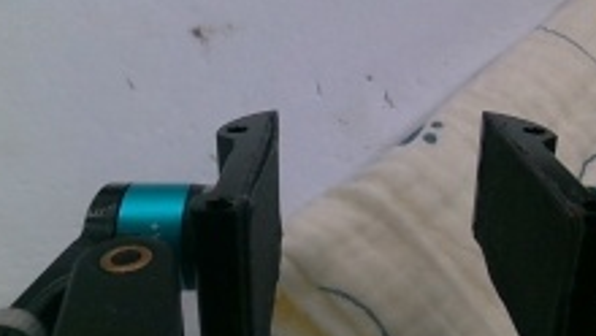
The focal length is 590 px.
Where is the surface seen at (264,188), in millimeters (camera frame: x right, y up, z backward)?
(-5, -3, -84)

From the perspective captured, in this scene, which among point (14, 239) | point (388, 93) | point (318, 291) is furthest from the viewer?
point (388, 93)

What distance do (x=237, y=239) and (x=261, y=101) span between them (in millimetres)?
96

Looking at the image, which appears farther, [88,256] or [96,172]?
[96,172]

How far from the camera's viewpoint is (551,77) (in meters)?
0.174

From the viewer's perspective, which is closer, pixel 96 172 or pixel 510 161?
pixel 510 161

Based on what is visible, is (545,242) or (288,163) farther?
(288,163)

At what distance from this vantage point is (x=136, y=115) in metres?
0.155

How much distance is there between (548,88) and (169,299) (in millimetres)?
144

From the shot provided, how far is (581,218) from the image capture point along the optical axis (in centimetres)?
6.9

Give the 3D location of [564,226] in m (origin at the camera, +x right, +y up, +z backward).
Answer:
(0.033, -0.007, -0.072)

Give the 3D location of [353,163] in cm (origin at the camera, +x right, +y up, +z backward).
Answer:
(1.5, 0.1, -15.8)

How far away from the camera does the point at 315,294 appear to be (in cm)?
10.4

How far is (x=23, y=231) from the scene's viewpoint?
0.437 feet

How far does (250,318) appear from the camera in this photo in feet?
0.250

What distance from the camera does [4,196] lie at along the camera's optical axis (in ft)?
0.450

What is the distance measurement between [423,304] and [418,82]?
0.290ft

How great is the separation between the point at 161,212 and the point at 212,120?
8.0 centimetres

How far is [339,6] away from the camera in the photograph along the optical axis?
0.192m

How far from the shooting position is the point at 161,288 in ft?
0.215

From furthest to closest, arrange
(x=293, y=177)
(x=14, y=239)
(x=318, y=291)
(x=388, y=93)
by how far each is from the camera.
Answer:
(x=388, y=93) → (x=293, y=177) → (x=14, y=239) → (x=318, y=291)

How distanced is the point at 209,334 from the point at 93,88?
0.101m

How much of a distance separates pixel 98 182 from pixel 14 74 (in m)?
0.041
